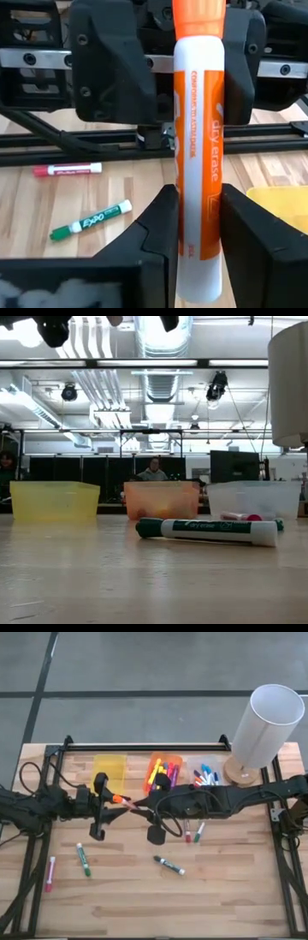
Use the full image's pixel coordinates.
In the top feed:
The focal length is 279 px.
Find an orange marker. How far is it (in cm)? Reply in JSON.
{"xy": [198, 128], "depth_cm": 9.4}
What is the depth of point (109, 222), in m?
0.44
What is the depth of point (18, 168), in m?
0.52
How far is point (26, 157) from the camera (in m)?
0.52
